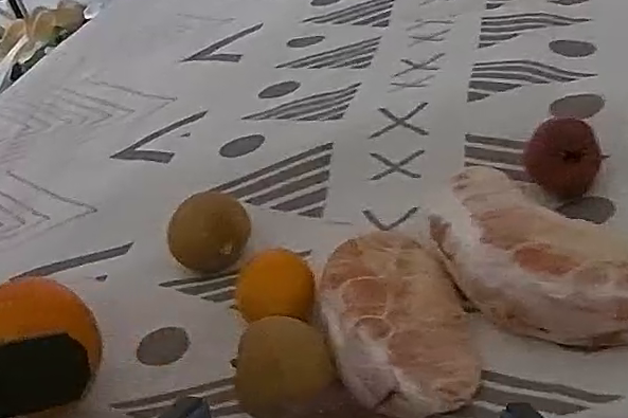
(1) To push the brown-green fruit located at (x=208, y=226) toward the big orange located at (x=24, y=308), should I put my hand on the right or left side of the brown-green fruit located at (x=208, y=226), as seen from the camera?
Solution: right
(2) Sliding the camera sideways to centre the brown-green fruit located at (x=208, y=226), which way should it move, left or right?
Solution: left
(3) Viewed in portrait after an anticlockwise quarter-turn, does the dark fruit located at (x=560, y=155) lie toward the top or bottom?
Solution: top
(4) Scanning the image column by column from left to right, which do you reach first, the dark fruit located at (x=560, y=155) or the big orange located at (x=24, y=308)?
Solution: the big orange
